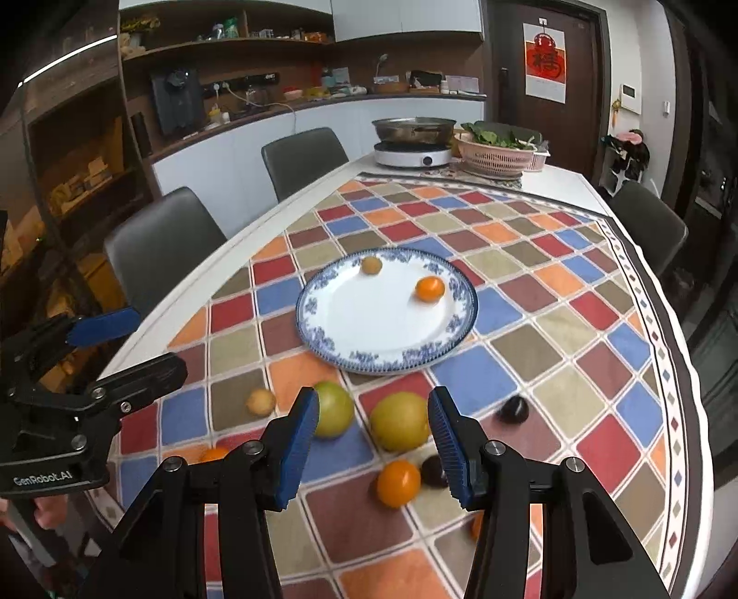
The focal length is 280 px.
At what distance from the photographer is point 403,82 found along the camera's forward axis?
1.553 m

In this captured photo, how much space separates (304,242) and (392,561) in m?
0.475

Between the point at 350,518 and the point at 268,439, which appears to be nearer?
the point at 268,439

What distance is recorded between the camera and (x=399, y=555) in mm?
155

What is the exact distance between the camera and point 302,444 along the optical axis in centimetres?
9.3

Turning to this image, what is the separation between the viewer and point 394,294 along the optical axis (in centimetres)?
35.7

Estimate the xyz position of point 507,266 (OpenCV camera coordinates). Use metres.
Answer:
(0.200, -0.076, 0.386)

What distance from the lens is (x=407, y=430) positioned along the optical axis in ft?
0.640

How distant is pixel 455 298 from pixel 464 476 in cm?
28.2

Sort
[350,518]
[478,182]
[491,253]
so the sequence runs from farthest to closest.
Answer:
[478,182] > [491,253] > [350,518]

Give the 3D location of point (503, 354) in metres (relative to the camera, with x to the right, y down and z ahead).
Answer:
(0.138, 0.039, 0.278)

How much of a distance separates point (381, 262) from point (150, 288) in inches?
28.48

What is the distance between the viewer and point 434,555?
15.2 centimetres

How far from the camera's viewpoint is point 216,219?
968 millimetres

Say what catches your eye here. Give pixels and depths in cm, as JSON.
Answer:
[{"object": "small brown fruit", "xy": [371, 265], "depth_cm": 37.9}, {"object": "small orange", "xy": [430, 289], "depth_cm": 32.4}, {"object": "checked cloth", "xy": [554, 285], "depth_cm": 34.8}, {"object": "blue-rimmed plate", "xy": [323, 323], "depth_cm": 32.4}]

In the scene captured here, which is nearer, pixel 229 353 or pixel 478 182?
pixel 229 353

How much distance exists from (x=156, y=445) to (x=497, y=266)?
504 mm

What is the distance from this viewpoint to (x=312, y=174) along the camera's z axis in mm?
902
